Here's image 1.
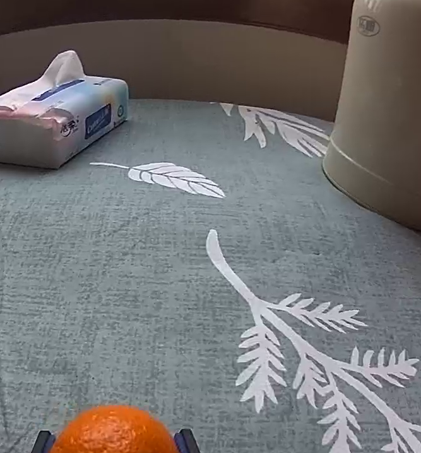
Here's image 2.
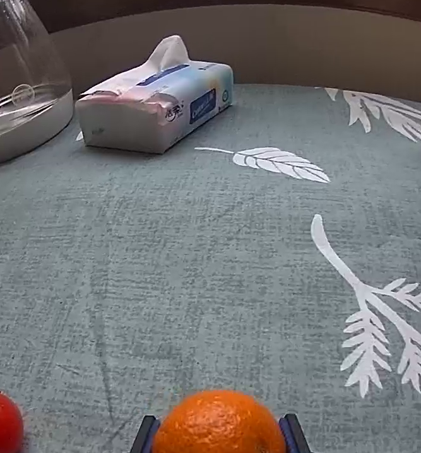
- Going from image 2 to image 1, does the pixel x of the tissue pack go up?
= no
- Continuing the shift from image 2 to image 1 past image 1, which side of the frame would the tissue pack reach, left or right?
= left
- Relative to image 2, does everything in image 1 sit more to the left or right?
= left
